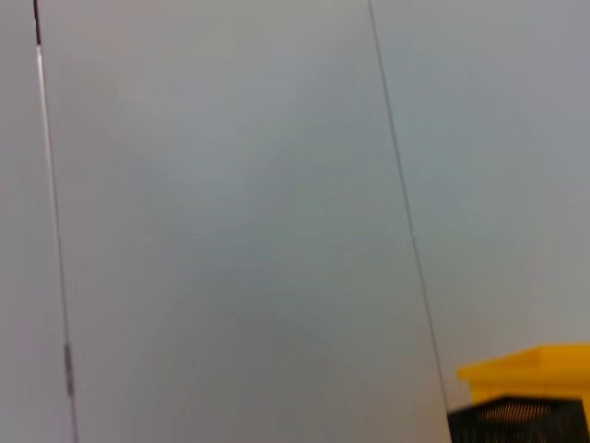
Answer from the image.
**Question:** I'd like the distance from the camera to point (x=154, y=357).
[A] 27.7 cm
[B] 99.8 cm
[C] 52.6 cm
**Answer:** C

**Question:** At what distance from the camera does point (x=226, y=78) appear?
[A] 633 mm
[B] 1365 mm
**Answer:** A

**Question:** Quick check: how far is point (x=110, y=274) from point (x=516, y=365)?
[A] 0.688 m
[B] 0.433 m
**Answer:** B

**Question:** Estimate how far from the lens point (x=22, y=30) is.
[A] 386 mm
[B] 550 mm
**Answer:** B

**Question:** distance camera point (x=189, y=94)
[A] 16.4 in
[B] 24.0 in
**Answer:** B

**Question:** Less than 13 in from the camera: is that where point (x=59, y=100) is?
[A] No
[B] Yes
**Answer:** A

